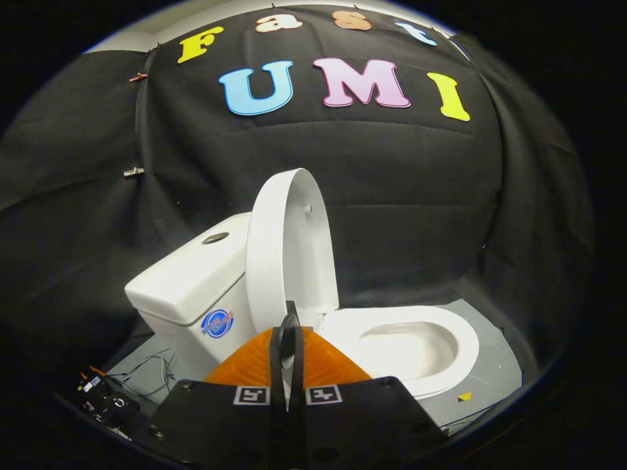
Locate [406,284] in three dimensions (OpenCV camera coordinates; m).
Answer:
(0.501, 0.298, 1.012)

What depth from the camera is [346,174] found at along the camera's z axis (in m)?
0.778

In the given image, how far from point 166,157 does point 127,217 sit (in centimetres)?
37.8

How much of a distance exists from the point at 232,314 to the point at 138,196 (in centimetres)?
87.8

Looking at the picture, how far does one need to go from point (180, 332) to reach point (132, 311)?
80.8cm

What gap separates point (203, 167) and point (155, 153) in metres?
0.313

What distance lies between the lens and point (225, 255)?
26.4cm

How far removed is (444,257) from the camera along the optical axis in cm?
93.4

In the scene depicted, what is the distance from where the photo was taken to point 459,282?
3.456 feet

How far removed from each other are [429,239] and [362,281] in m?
0.406

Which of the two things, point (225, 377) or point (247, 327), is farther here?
point (247, 327)

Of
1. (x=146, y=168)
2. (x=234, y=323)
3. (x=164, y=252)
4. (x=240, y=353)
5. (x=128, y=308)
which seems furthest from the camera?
(x=164, y=252)

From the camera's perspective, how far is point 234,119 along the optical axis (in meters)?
0.690

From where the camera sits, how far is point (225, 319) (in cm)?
23.2

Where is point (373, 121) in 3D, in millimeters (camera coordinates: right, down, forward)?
(248, -502, 675)

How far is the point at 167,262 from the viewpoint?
0.894 ft

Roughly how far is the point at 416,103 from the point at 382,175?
0.424m

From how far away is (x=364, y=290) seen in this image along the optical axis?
103.2cm

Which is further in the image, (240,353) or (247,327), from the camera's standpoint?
(247,327)

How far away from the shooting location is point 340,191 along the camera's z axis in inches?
31.83

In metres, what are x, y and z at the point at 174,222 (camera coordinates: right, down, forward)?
(-0.673, -0.072, 0.859)

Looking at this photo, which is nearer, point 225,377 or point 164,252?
point 225,377

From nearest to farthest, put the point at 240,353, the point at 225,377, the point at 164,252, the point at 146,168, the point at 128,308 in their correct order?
the point at 225,377 < the point at 240,353 < the point at 128,308 < the point at 146,168 < the point at 164,252
